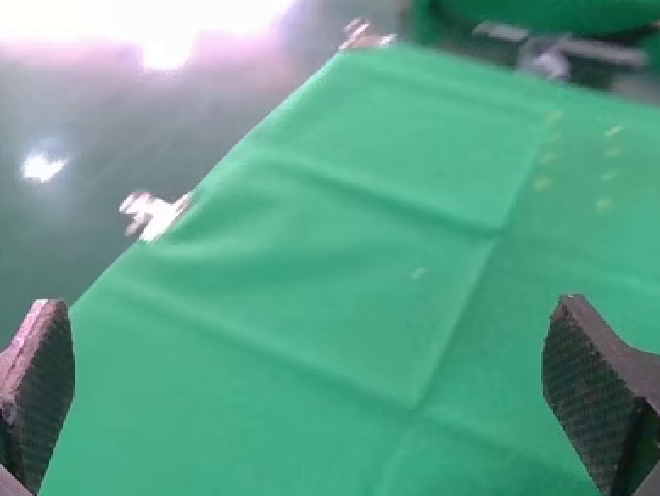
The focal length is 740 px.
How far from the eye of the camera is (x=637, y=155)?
3.381ft

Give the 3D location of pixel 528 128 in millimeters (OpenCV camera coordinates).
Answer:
(269, -163, 1050)

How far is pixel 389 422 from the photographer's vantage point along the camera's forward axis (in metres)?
0.668

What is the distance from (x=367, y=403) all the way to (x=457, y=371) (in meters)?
0.099

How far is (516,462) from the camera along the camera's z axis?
65.5 cm

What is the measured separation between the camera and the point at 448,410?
0.685 metres

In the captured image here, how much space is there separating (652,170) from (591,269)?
23.7 cm

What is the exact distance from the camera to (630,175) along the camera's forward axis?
3.256ft

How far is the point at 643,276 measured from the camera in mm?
850

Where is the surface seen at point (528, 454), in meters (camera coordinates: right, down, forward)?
(0.174, 0.183, 0.662)

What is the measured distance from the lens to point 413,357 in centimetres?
72.8

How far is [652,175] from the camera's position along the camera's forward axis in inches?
39.27

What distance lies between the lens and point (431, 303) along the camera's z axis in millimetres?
785

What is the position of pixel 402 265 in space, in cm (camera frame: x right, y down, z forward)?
(7.8, 2.0, 82.0)
